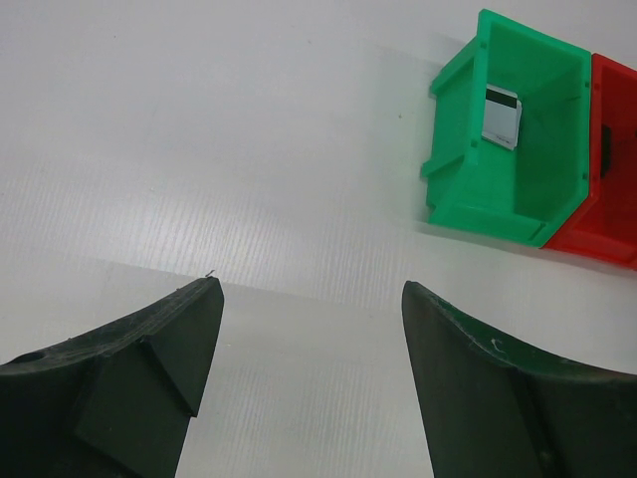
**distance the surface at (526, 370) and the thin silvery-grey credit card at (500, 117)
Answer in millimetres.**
394

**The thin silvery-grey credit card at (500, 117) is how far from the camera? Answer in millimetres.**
397

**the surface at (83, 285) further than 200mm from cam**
Yes

